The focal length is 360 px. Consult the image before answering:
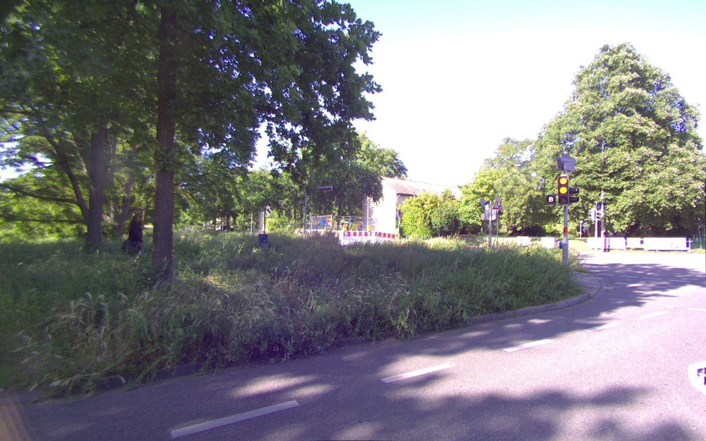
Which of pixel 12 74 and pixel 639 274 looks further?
pixel 639 274

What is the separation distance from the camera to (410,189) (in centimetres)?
6062

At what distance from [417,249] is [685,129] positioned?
30.3m

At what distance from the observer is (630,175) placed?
26920 millimetres

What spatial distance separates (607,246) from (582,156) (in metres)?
7.23

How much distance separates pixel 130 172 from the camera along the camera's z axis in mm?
20705

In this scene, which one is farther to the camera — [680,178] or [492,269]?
[680,178]

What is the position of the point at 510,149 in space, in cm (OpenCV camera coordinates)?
(2257, -1041, 5294)

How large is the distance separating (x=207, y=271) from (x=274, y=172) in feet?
7.85

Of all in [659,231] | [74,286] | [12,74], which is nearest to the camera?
[12,74]

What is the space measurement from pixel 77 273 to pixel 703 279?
15690 mm

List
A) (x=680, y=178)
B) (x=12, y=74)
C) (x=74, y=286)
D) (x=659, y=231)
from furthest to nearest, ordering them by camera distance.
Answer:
1. (x=659, y=231)
2. (x=680, y=178)
3. (x=74, y=286)
4. (x=12, y=74)

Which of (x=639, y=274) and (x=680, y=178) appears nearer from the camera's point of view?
(x=639, y=274)

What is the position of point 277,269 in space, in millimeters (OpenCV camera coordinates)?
(-1518, 872, 7053)

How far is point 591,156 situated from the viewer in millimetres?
28891

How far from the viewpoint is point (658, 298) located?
803cm

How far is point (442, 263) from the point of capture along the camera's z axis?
26.8ft

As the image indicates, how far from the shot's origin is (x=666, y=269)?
549 inches

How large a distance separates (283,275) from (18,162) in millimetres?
21277

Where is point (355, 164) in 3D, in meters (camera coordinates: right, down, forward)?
(-0.06, -5.04, 32.18)

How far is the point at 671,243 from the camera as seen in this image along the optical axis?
26.4 metres

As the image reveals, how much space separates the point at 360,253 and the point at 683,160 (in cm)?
2820

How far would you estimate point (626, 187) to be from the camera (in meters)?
27.6
